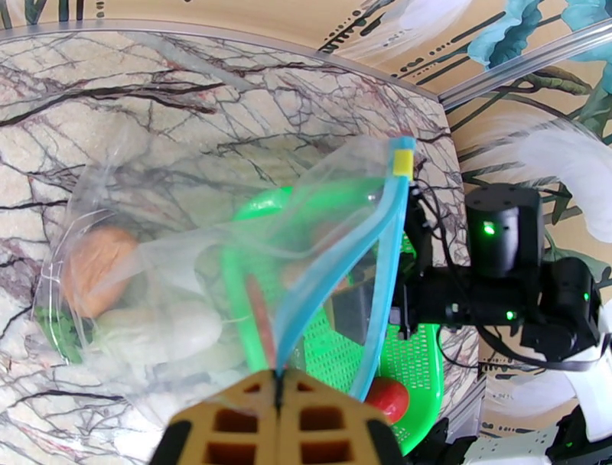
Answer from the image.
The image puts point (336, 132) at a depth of 18.7in.
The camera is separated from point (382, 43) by 19.3in.
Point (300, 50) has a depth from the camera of 18.5in.
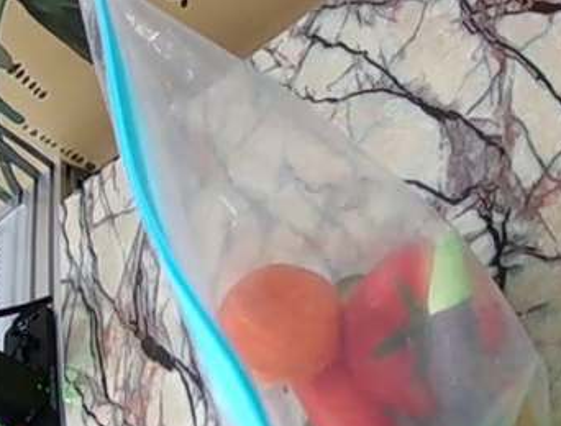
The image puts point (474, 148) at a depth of 16.8in.
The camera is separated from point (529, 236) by 14.9in.
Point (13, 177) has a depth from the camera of 28.3in.
